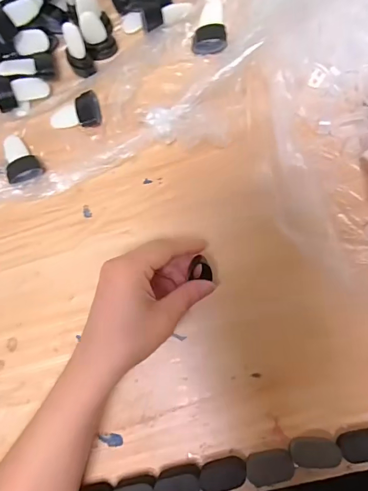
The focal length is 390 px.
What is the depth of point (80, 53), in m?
0.356
